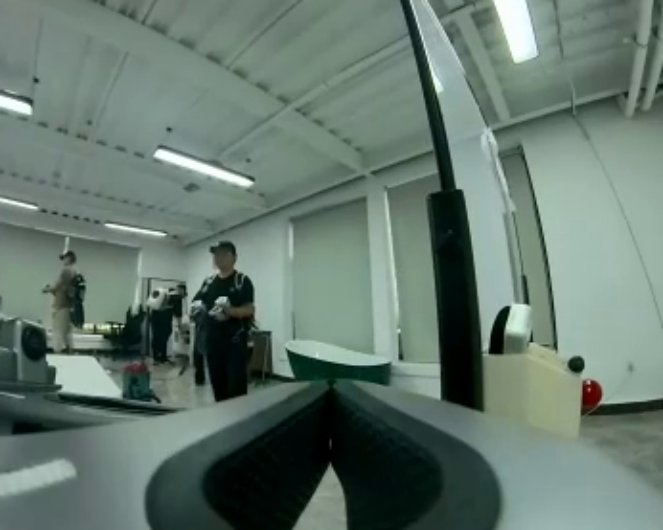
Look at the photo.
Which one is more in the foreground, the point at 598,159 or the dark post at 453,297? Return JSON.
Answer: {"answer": "dark post at 453,297"}
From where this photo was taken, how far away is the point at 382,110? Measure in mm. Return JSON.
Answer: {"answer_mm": 2273}
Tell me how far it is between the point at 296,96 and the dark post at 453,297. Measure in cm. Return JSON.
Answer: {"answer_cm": 234.7}
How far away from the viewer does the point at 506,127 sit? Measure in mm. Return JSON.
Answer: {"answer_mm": 2245}
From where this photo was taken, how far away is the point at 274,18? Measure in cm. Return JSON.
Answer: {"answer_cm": 136.8}
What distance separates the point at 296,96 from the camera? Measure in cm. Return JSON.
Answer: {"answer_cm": 209.1}
